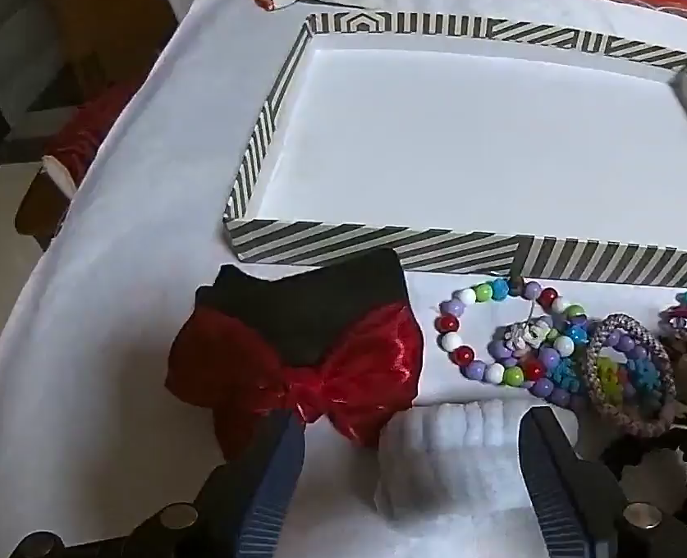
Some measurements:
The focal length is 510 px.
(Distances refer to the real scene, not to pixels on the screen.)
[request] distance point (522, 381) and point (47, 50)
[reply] 254.2 centimetres
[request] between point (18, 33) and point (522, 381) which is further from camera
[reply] Point (18, 33)
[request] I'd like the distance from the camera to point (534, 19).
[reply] 42.0 centimetres
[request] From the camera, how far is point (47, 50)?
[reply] 191.8 centimetres
